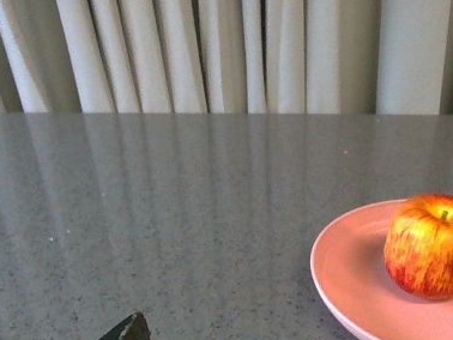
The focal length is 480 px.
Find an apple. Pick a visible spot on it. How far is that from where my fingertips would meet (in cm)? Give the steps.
Where the fingertips would meet: pixel (341, 319), depth ~ 10.2 cm
Apple: pixel (439, 235), depth ~ 30.2 cm
Forward = object depth - fingertip depth = 30.2 - 10.2 = 20.0 cm
Right of the fingertips ~ 7.9 cm
Down from the fingertips ~ -1.1 cm
Total distance = sqrt(forward**2 + right**2 + down**2) = sqrt(20.0**2 + 7.9**2 + (-1.1)**2) = 21.5 cm
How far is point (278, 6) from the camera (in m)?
0.632
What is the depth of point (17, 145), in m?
0.600
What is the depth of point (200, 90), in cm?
70.7
